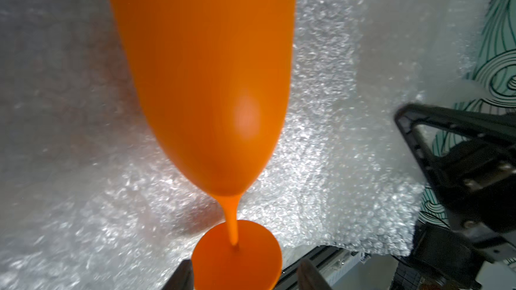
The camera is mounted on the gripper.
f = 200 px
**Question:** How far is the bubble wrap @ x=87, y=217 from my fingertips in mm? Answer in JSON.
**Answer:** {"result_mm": 109}

